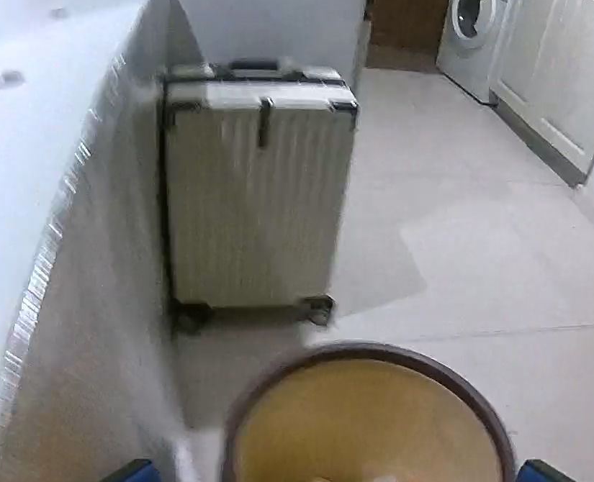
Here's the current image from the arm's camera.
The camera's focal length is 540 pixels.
Operator: What's the range from the camera to point (579, 438)? Tell me briefly.
Robot: I'd estimate 101 centimetres.
Operator: Point (507, 281): more than 80 centimetres from the lens or not? True or false?
Robot: True
Operator: camera to point (217, 236) distance pls
Tell me briefly.
Robot: Around 106 centimetres.
Operator: Measured from the camera, is point (371, 45) farther than point (570, 19)? True or false?
Robot: True
